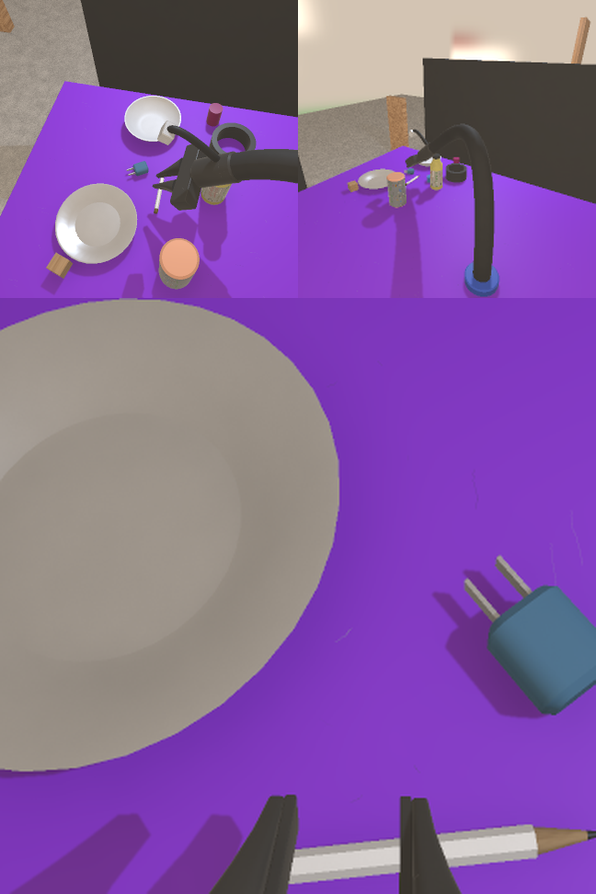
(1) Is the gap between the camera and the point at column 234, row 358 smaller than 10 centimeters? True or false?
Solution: False.
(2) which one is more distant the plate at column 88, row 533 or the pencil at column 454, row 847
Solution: The plate.
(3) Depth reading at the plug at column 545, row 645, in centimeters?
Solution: 19.1 centimeters.
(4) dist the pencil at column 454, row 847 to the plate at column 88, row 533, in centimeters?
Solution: 16.2 centimeters.
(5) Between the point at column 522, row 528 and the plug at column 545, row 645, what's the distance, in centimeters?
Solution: 5.3 centimeters.
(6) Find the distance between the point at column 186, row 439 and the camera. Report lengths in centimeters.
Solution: 26.3 centimeters.
